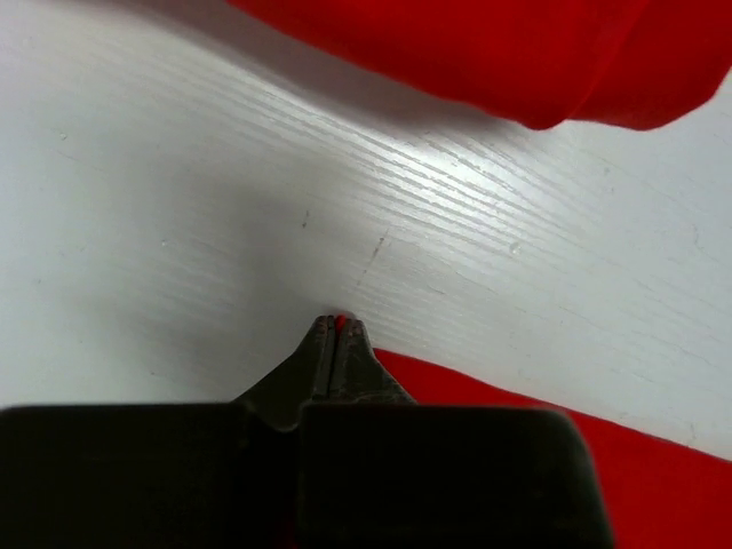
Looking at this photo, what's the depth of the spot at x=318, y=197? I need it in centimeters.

14.2 cm

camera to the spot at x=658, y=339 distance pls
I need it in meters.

0.163 m

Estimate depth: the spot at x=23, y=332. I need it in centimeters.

14.5 cm

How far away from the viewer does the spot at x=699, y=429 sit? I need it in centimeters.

17.4 cm

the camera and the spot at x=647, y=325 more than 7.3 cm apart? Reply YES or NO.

YES

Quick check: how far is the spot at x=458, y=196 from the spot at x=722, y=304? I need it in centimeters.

10.8 cm

